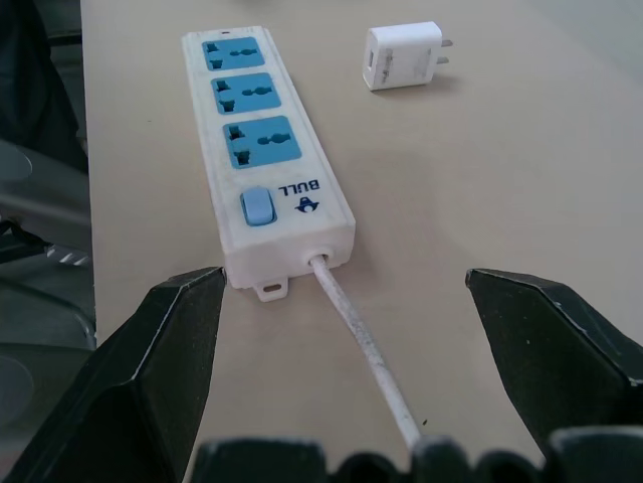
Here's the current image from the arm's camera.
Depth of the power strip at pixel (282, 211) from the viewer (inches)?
Approx. 5.9 inches.
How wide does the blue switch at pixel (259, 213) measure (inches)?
Approx. 0.4 inches.
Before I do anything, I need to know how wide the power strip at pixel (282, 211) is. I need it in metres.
Approx. 0.049 metres.
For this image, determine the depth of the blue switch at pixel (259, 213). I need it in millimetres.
Approx. 146 millimetres.
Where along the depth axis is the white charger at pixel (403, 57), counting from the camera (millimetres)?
Approx. 219 millimetres.
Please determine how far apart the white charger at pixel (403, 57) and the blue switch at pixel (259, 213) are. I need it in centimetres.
Approx. 13.6 centimetres.
